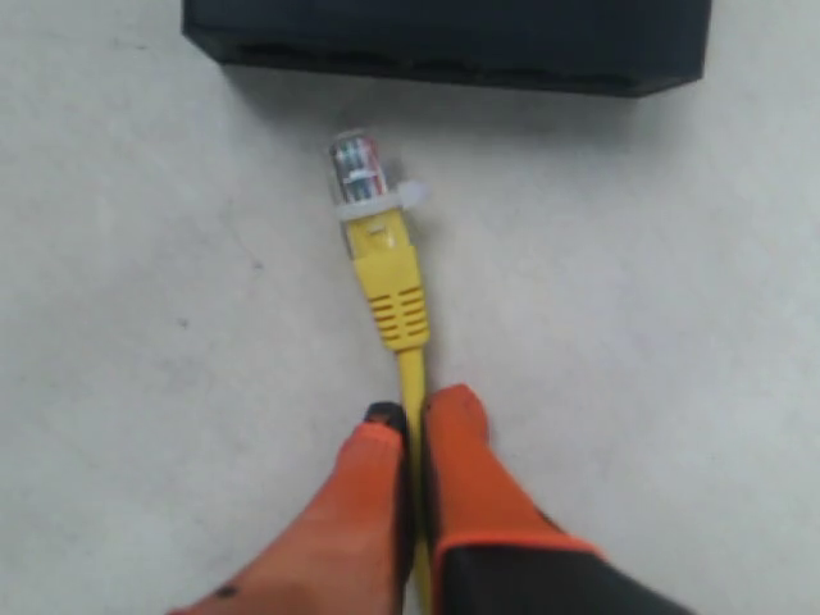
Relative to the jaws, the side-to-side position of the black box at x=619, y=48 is 3.1 cm right.
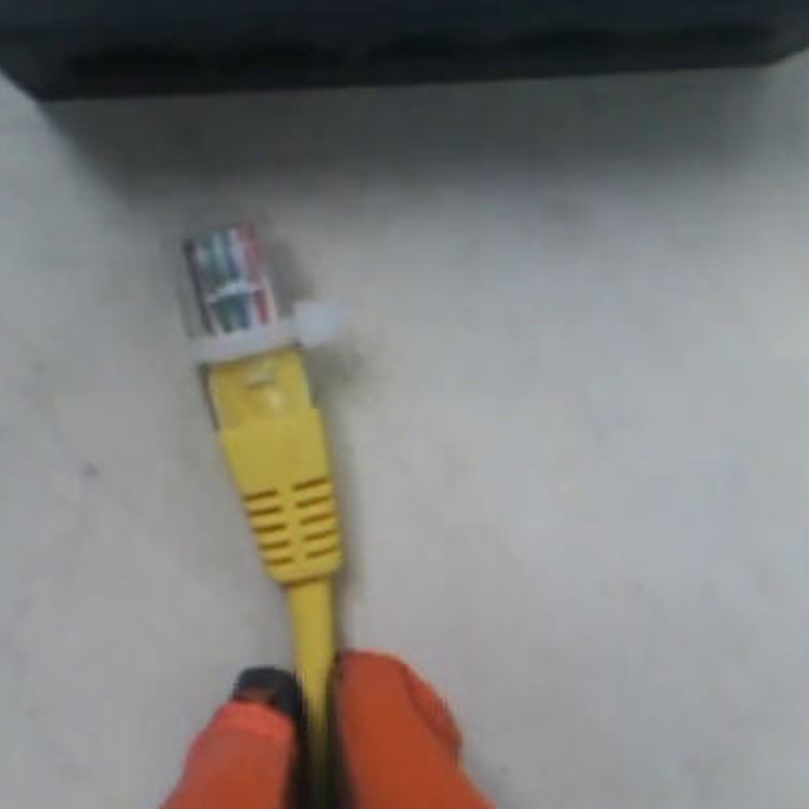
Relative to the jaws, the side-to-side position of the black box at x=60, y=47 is 2.3 cm left.
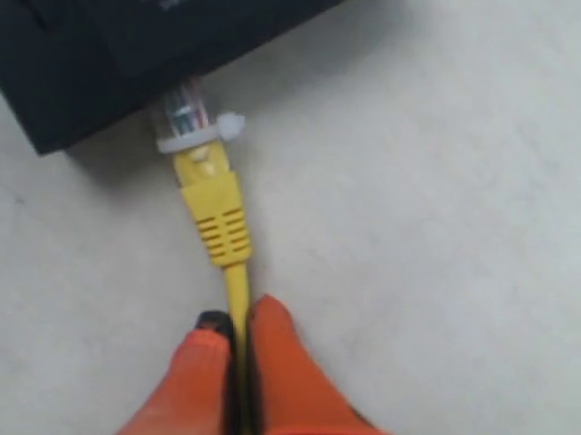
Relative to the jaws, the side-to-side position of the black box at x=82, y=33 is 2.6 cm left.
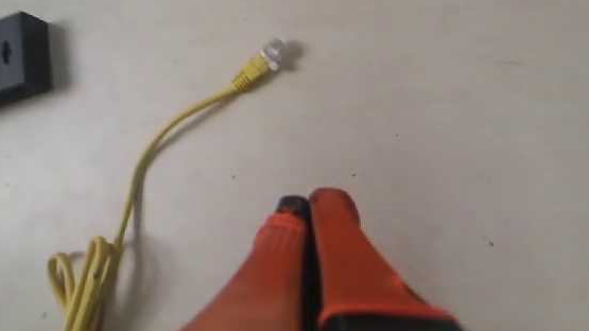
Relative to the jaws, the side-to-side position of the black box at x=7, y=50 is 19.4 cm left.
